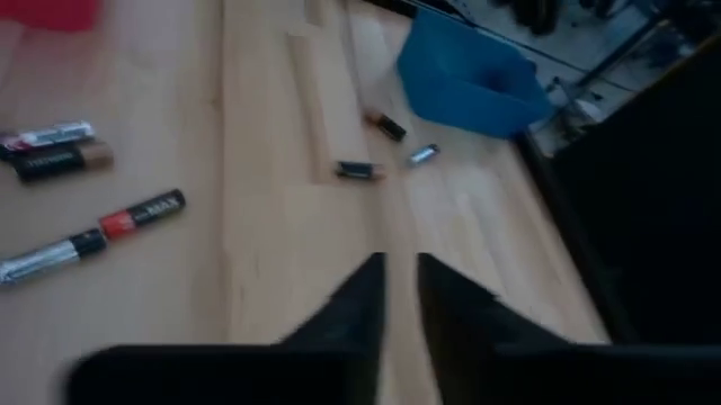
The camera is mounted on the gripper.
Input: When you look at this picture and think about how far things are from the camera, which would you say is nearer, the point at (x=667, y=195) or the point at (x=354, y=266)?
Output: The point at (x=354, y=266).
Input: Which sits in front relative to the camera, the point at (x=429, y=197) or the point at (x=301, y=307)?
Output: The point at (x=301, y=307).
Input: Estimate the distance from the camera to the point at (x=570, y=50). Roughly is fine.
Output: 3732mm.
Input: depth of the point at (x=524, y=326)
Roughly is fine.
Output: 62mm.
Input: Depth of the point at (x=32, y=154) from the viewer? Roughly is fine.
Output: 215mm.
